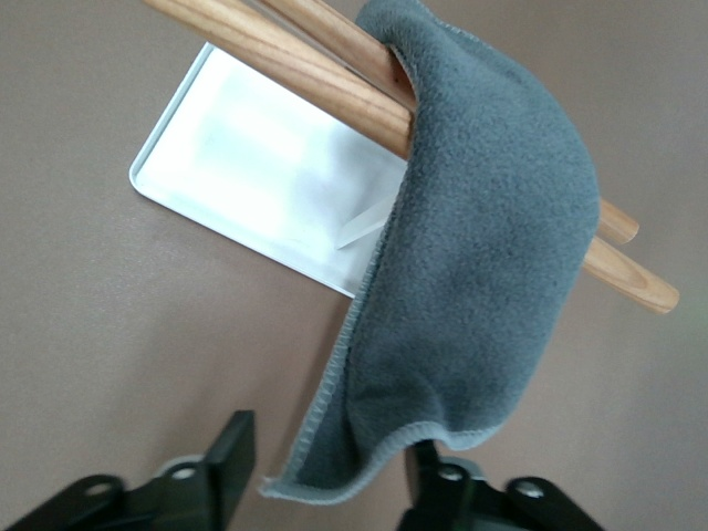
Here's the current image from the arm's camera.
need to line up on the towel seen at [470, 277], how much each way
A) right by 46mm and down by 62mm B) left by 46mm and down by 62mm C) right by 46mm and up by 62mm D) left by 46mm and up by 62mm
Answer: C) right by 46mm and up by 62mm
